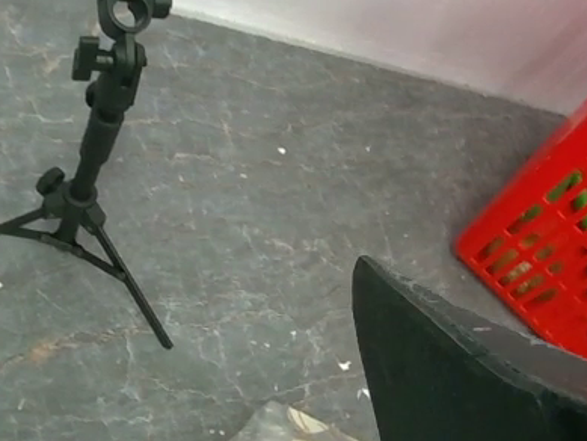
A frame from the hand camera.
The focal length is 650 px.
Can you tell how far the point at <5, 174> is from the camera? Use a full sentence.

The depth of the point at <5, 174> is 465 mm.

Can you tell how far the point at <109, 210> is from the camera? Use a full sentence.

The depth of the point at <109, 210> is 491 mm.

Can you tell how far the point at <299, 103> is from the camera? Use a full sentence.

The depth of the point at <299, 103> is 650 mm.

